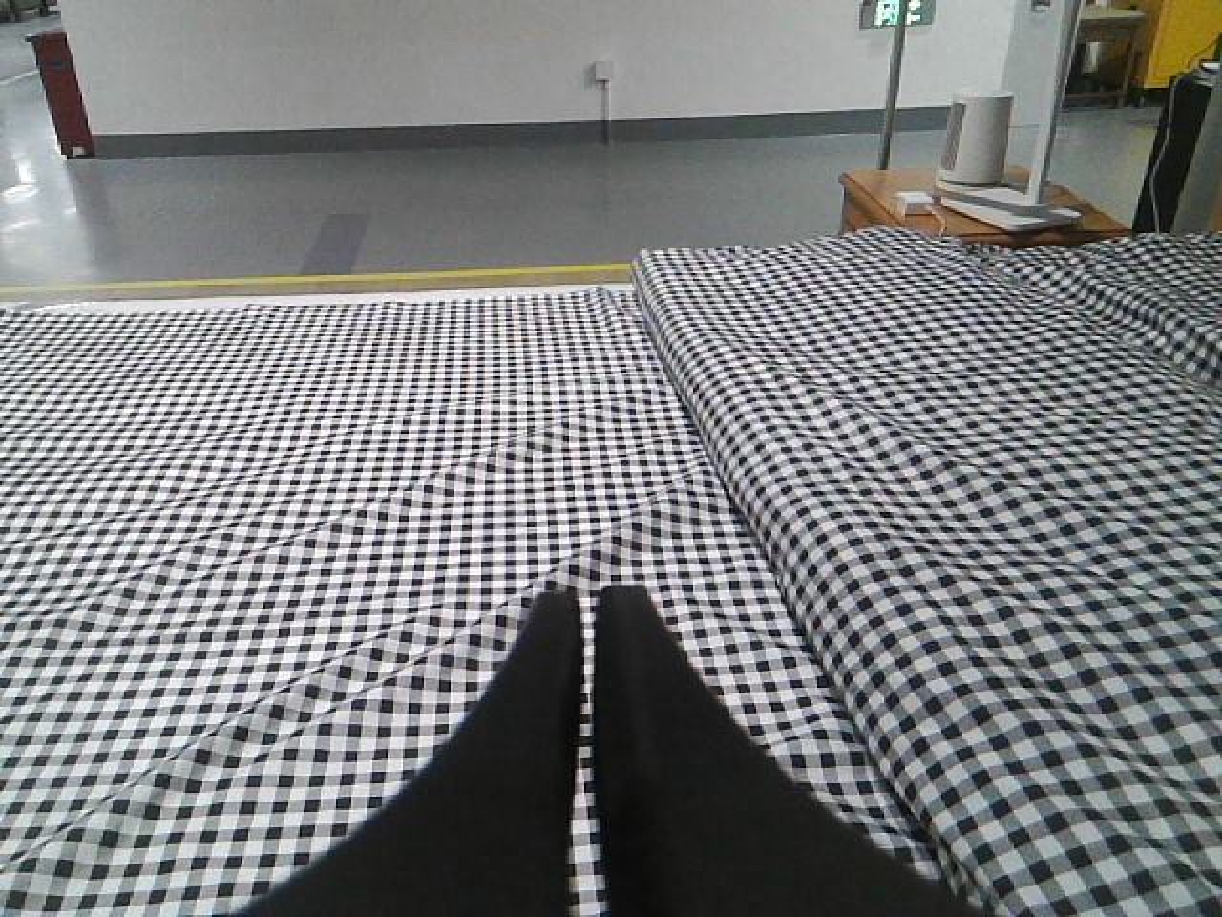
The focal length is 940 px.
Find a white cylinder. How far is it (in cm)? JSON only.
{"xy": [978, 132], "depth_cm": 190.2}
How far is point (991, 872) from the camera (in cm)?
51.4
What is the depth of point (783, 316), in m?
1.191
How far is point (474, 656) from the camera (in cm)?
75.8
